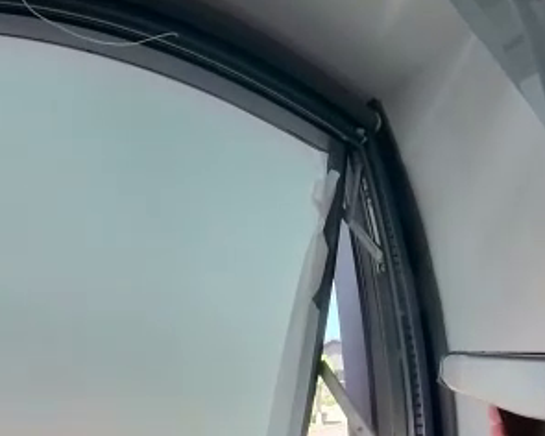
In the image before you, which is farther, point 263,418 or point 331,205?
point 331,205

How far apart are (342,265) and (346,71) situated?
0.418 m

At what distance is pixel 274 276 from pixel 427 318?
28.1 centimetres

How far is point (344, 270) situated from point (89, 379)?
0.506 metres

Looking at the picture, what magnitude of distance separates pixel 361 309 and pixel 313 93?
0.412 metres

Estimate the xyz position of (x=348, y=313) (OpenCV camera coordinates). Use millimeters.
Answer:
(156, 187, 530)

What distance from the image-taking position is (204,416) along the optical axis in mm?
388

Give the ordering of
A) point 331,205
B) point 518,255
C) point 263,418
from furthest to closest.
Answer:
point 331,205, point 263,418, point 518,255

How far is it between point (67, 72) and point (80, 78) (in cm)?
2.4

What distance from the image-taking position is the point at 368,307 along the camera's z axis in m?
0.493

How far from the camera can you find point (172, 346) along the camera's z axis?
39.2cm

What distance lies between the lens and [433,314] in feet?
1.287

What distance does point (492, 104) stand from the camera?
0.429 m

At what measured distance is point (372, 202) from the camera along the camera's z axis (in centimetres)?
52.4

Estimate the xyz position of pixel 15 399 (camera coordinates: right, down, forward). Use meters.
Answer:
(-0.365, 0.223, 0.244)

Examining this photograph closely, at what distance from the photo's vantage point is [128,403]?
1.083 ft

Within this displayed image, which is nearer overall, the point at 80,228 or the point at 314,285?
the point at 80,228

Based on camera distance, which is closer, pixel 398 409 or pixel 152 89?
pixel 398 409

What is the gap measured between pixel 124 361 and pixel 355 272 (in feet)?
1.493

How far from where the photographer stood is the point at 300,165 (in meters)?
0.608

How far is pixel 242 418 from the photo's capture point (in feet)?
1.395

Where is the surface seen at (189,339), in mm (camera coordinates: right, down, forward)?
(-137, 191, 409)

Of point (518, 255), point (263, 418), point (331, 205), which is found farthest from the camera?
point (331, 205)
